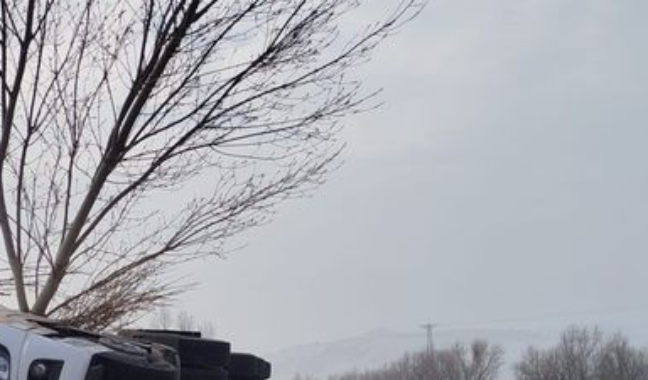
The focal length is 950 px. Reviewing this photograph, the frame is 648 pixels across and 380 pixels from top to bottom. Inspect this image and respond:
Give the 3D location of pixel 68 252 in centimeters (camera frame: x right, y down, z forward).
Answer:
(-249, 61, 909)

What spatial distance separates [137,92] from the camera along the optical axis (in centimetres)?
896

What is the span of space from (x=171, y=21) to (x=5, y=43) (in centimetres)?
161

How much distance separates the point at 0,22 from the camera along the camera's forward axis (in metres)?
8.82

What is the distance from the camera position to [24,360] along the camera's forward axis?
447 centimetres

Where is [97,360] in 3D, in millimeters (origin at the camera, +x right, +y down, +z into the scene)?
(-1129, 848, 4640)

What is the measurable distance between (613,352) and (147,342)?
2885 inches

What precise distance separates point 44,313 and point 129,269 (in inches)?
38.0

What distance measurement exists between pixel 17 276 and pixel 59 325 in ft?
14.3

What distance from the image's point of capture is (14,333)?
4541 millimetres

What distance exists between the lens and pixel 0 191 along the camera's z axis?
9158mm

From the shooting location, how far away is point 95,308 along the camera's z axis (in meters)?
9.97

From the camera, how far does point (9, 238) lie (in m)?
9.16

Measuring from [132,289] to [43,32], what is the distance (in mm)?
2849

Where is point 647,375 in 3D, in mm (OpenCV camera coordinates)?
(22689, 13112, 68616)

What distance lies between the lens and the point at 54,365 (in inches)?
177

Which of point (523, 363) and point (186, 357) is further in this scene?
point (523, 363)

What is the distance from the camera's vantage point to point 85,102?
363 inches

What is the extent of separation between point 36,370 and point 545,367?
75637 millimetres
